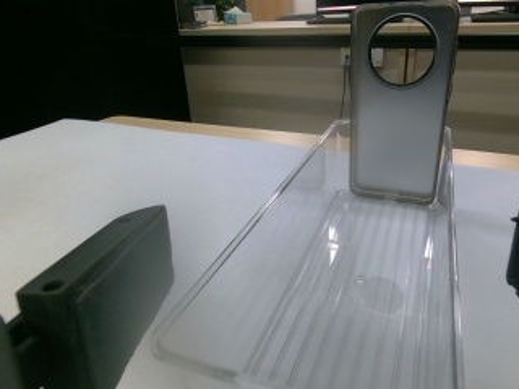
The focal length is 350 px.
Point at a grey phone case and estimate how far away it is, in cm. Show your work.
Position in the image: (403, 101)
Edge pixels: (351, 102), (448, 102)
Size in pixels = 448 - 351 = 97 px
Physical size ≈ 7.8 cm
Depth = focal length * physical size / size in pixels = 350 * 7.8 / 97 = 28.1 cm
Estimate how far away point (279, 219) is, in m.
0.216
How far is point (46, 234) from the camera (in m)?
0.306
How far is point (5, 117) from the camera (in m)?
0.902
